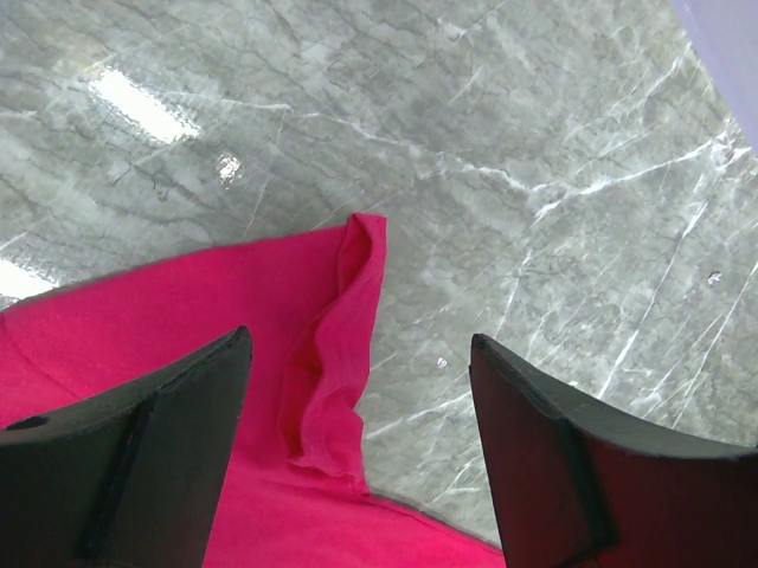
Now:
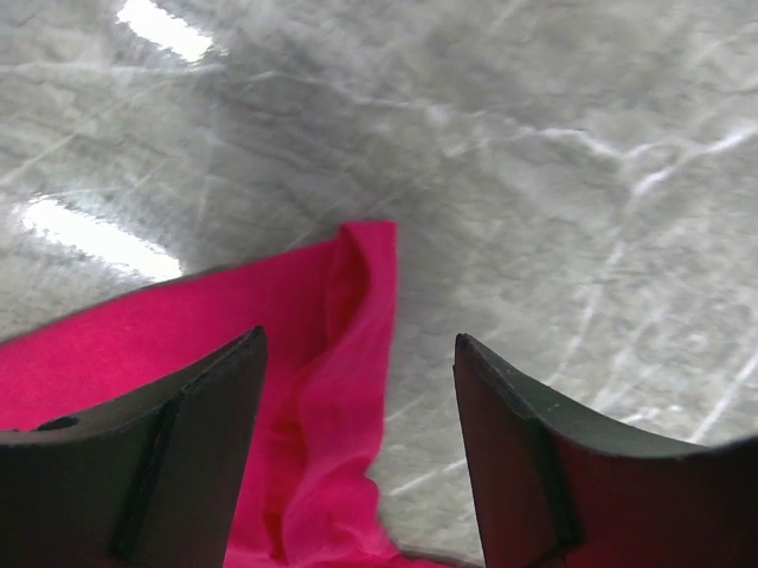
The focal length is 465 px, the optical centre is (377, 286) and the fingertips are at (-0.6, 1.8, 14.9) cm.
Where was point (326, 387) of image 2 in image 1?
[333, 329]
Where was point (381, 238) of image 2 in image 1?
[377, 227]
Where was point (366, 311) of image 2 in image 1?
[367, 272]
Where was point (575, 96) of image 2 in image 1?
[498, 148]
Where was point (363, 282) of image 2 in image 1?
[363, 255]
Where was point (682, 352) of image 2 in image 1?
[576, 337]
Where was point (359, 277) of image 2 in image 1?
[361, 252]
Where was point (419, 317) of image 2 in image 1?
[397, 289]
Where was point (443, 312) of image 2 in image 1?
[413, 287]
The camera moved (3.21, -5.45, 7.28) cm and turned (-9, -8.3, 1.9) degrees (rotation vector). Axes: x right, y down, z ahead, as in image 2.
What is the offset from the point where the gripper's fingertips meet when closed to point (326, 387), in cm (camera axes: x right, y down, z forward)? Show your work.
Same point in image 1: (333, 329)
Lens distortion: small
With the camera's turn undone = (333, 329) rotated by (9, 8.3, -1.9) degrees = (401, 256)
Disparity in y = 256 - 387 = -131 px
Pixels from centre = 256 - 286 = -30 px
Depth = (focal length * move down - pixels from centre * move ahead) / disparity = (465 * (-5.45) - (-30) * 7.28) / (-131) = (-2534.25 - (-218.4)) / (-131) = -2315.85 / (-131) = 17.7 cm
Right of the camera = (x - centre x) * depth / focal length = (326 - 377) * 17.7 / 465 = -1.9 cm
Down from the camera = (y - centre y) * depth / focal length = (387 - 286) * 17.7 / 465 = 3.8 cm
From the fingertips = (right, down, depth) - fingertips = (-1.9, 3.8, 17.7) - (-0.6, 1.8, 14.9) = (-1.3, 2.0, 2.8) cm
Between the fingers? no
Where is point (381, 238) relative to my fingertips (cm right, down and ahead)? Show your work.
Same point in image 1: (377, 227)
Lens distortion: small
With the camera's turn undone = (377, 227) rotated by (9, 8.3, -1.9) degrees = (443, 148)
Disparity in y = 148 - 238 = -90 px
Pixels from centre = 148 - 286 = -138 px
Depth = (focal length * move down - pixels from centre * move ahead) / disparity = (465 * (-5.45) - (-138) * 7.28) / (-90) = (-2534.25 - (-1004.64)) / (-90) = -1529.61 / (-90) = 17.0 cm
Right of the camera = (x - centre x) * depth / focal length = (381 - 377) * 17.0 / 465 = 0.1 cm
Down from the camera = (y - centre y) * depth / focal length = (238 - 286) * 17.0 / 465 = -1.8 cm
From the fingertips = (right, down, depth) - fingertips = (0.1, -1.8, 17.0) - (-0.6, 1.8, 14.9) = (0.7, -3.6, 2.1) cm
Between the fingers? no
